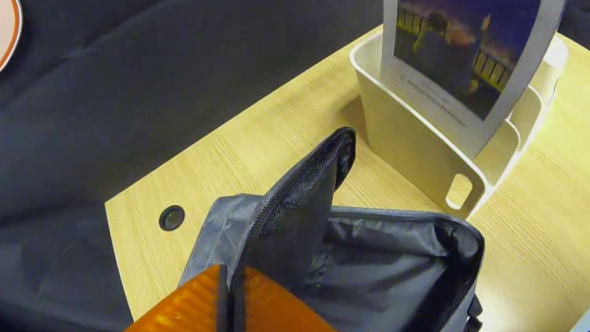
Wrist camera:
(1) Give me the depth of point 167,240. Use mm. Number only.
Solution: 493
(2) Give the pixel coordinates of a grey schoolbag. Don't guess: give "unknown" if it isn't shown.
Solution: 387,272
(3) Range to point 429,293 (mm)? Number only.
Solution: 325
